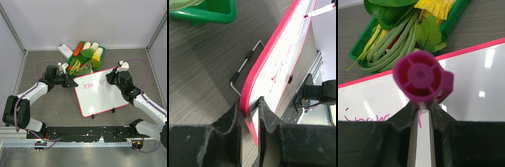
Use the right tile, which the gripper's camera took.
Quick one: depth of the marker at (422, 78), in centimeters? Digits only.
6.5
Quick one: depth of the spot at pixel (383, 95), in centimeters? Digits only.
21.3
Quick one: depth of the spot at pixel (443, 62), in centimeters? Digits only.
17.9
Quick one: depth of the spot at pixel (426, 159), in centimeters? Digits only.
20.1
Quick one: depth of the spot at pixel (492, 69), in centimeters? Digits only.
16.5
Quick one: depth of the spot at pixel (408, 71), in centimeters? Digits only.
6.4
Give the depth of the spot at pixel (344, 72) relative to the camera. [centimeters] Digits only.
49.6
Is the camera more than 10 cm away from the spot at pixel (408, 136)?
no
